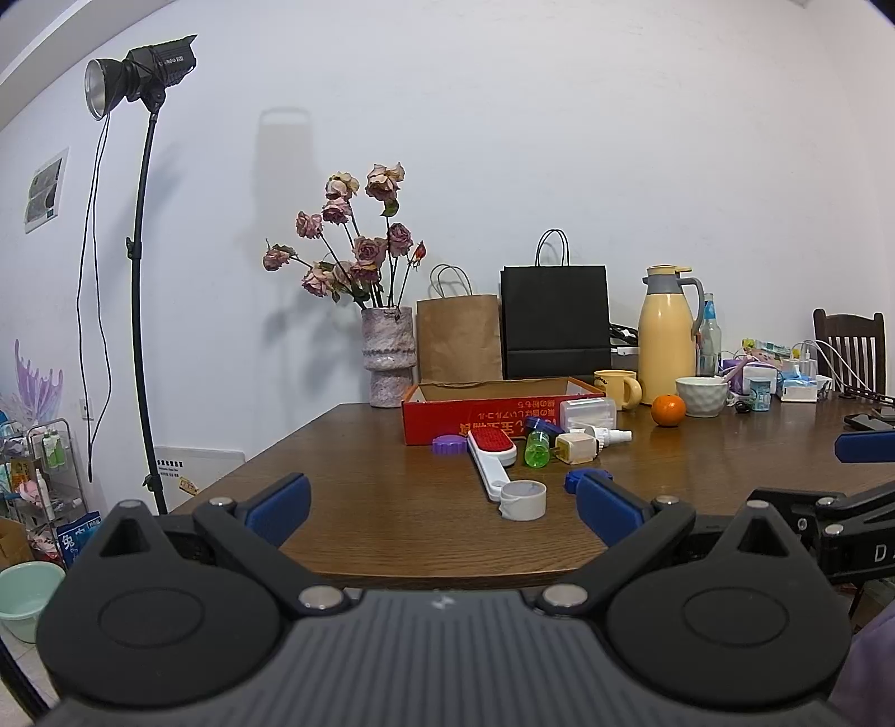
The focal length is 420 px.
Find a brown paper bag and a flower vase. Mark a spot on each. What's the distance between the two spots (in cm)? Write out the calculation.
Brown paper bag: pixel (458, 331), depth ≈ 101.4 cm
Flower vase: pixel (386, 329), depth ≈ 96.1 cm
Offset across the image ≈ 16.7 cm
Depth offset = 101.4 − 96.1 = 5.3 cm
Total distance = √(offset across the image² + depth offset²) = √(16.7² + 5.3²) = 17.5 cm
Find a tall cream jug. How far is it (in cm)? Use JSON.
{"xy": [666, 331], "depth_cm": 80.3}
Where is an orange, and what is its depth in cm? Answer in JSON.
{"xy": [669, 410], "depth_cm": 64.2}
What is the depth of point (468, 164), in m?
1.025
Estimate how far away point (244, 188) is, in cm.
107.3
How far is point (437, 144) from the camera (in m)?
1.024
